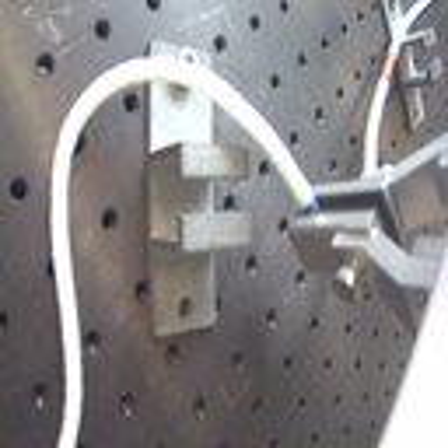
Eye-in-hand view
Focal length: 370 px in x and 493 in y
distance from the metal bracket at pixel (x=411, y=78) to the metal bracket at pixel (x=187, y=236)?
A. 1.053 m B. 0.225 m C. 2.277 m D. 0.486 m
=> B.
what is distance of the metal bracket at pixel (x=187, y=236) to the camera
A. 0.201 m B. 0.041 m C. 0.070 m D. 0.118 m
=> D.
